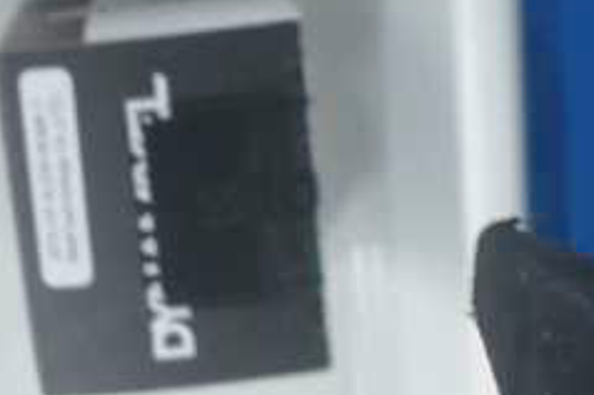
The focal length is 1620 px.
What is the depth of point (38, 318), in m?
0.258
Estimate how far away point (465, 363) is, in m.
0.285
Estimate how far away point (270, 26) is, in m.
0.244
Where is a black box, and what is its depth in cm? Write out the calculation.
Position in the image: (150, 106)
Endpoints: (15, 204), (313, 171)
Apparent span = √((313 − 15)² + (204 − 171)²) = 300 px
Physical span ≈ 4.6 cm
Distance from the camera = focal length × physical span ÷ apparent span = 1620 × 4.6 ÷ 300 = 24.8 cm
